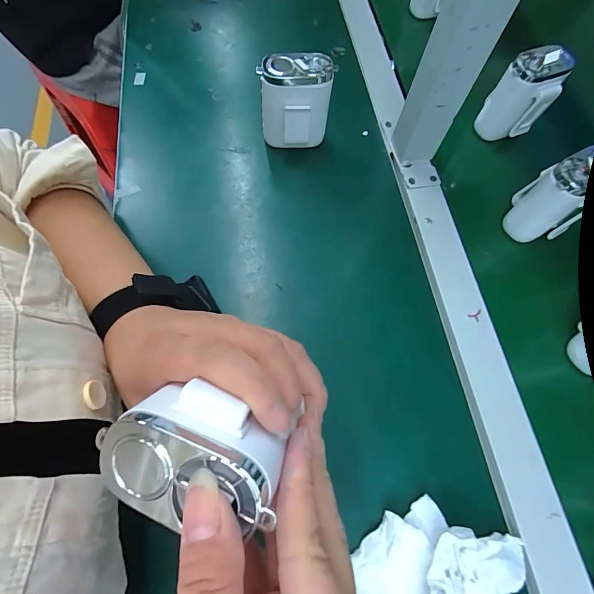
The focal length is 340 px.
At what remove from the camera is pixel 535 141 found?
17.40 inches

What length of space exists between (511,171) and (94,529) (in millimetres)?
539

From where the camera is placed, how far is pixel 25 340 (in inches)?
6.36

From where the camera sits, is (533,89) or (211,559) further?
(533,89)

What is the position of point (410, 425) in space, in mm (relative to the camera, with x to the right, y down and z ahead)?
(98, 111, 297)

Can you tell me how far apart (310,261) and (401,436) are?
177mm

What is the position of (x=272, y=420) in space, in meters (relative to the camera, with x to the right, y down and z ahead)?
(-0.010, 0.049, 0.138)

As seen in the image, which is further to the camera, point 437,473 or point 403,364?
point 403,364

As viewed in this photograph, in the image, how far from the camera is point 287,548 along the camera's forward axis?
12.3 cm

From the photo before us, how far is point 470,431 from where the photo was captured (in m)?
0.28

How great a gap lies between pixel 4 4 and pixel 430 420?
0.89 m

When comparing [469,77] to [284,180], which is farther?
[284,180]

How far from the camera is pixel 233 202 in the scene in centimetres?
35.4

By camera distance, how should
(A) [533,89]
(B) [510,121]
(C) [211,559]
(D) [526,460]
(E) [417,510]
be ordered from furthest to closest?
(B) [510,121]
(A) [533,89]
(D) [526,460]
(E) [417,510]
(C) [211,559]

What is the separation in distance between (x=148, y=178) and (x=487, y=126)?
38.6 centimetres

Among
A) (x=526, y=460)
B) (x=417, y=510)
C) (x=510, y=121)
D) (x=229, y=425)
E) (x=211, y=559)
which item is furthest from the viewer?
(x=510, y=121)

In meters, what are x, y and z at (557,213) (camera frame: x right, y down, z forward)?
(0.236, -0.076, 0.312)

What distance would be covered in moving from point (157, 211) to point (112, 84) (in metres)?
0.55

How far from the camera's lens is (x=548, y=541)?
0.25 m

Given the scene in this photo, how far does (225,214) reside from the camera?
350mm

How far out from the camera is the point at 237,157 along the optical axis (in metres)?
0.38

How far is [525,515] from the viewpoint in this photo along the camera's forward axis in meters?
0.26

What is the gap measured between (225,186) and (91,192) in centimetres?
12.3
